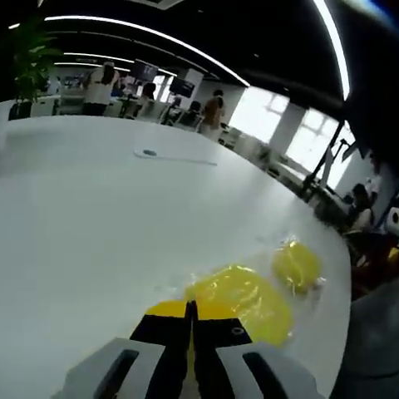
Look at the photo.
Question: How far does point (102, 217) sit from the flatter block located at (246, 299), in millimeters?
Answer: That's roughly 182 mm.

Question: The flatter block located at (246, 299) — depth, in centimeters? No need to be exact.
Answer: I'd estimate 12 cm.

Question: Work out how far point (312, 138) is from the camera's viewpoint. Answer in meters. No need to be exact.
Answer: 3.73 m from the camera.

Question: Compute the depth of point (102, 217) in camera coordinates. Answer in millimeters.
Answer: Depth: 192 mm.

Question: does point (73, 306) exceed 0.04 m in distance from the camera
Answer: yes

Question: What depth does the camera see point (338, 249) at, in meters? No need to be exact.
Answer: It's roughly 0.45 m from the lens.

